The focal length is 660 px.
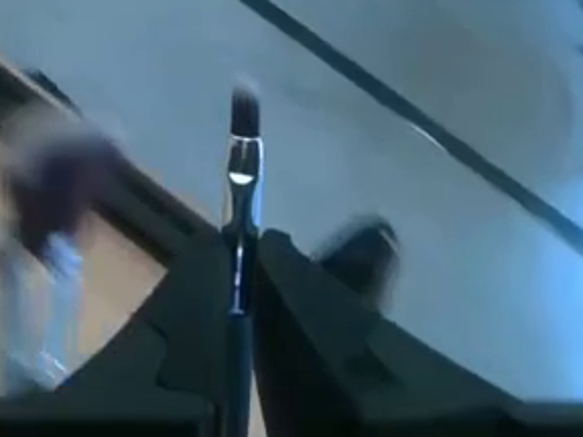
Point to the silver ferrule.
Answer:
(238,240)

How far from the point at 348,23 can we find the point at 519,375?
1.040 meters

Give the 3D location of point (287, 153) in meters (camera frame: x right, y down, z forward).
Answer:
(-0.016, -0.160, 1.621)

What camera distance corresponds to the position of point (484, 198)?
1.923 meters

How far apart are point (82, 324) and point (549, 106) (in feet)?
7.473

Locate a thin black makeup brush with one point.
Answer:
(242, 167)

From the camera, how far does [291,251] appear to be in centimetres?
9.9

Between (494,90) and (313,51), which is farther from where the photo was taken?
(494,90)

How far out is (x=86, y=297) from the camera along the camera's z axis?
261 millimetres

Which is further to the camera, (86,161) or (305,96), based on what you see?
(305,96)

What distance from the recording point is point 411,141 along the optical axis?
1872mm

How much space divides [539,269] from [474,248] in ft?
0.704

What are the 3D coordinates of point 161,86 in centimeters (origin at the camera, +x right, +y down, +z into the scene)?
(-30.8, -31.2, 151.5)

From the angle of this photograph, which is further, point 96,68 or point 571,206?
point 571,206

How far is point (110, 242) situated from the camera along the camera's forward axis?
27.7 cm

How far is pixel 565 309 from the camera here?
1.892m

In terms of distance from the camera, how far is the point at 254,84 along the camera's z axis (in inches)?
65.59

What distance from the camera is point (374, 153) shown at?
1779mm

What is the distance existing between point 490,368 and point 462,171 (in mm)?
541
